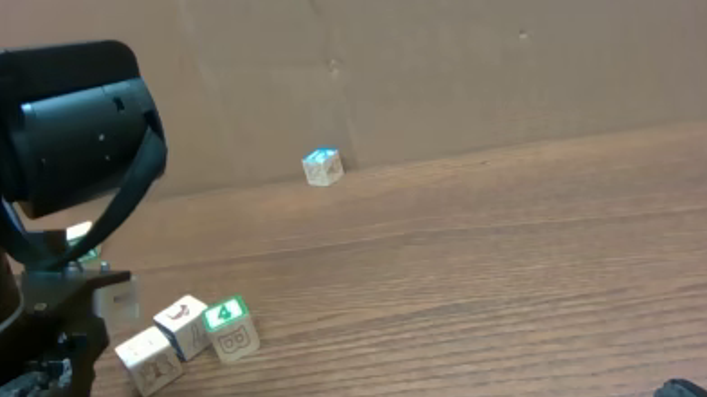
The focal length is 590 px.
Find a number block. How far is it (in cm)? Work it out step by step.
Pixel: (228, 322)
Opposite edges: (219, 304), (244, 355)
Apparent size = sqrt((244 - 219)^2 + (355 - 304)^2) = 57 px
Physical size ≈ 4.0 cm
Distance = focal length * physical size / apparent size = 590 * 4.0 / 57 = 41.4 cm
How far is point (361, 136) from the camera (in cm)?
63.8
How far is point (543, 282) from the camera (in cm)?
40.2
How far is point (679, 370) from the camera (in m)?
0.309
